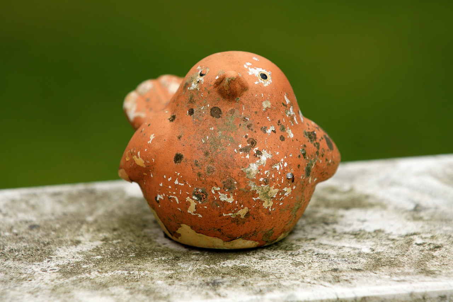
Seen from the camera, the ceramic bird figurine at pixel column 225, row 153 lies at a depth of 29.6cm.
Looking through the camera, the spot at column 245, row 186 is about 29.6cm away.
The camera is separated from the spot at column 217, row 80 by 30.1cm.
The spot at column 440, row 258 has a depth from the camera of 30.6cm.
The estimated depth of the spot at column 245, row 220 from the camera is 30.2cm.
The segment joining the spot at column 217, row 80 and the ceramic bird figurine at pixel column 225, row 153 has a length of 3.0cm.
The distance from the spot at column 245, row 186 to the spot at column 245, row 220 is 1.6cm.
